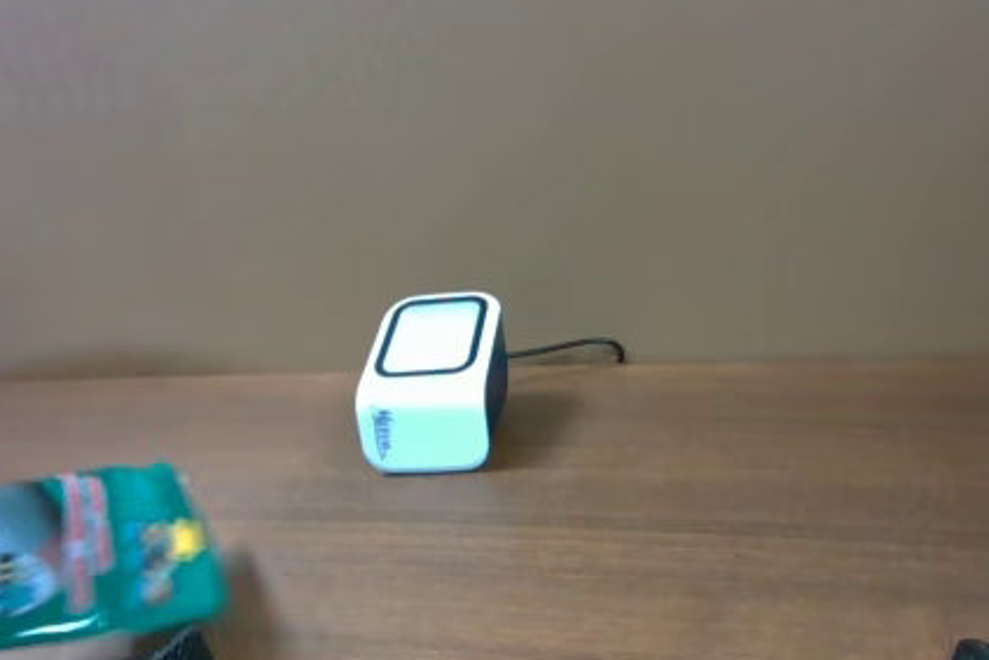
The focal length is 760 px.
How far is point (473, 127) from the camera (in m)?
0.578
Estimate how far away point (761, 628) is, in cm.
35.1
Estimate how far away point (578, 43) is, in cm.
53.4
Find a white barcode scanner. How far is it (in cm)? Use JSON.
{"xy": [431, 394], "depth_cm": 49.5}
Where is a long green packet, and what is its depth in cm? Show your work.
Pixel: (52, 560)
Opposite edges: (17, 483), (33, 642)
Span in pixels = √((33 − 17)² + (642 − 483)²) = 160 px
Real span ≈ 6.9 cm
Distance from the camera = focal length × real span ÷ span in pixels = 760 × 6.9 ÷ 160 = 32.8 cm
